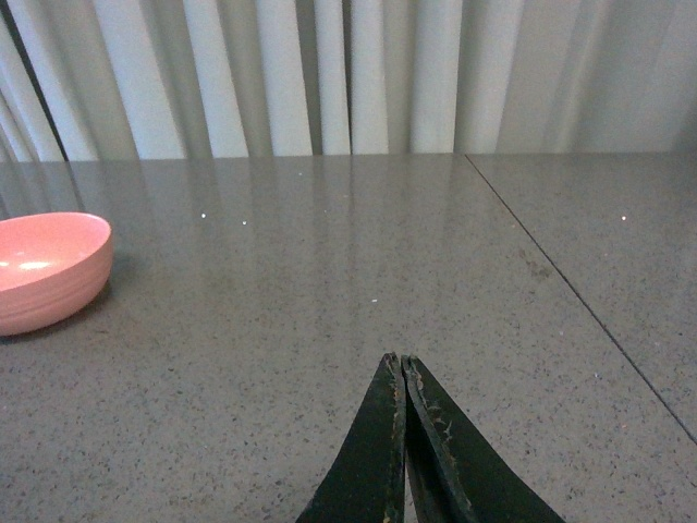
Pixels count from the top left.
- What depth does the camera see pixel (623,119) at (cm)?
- roughly 70.3 cm
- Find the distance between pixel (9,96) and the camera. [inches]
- roughly 25.9 in
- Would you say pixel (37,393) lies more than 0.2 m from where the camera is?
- yes
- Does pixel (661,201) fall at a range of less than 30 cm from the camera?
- no
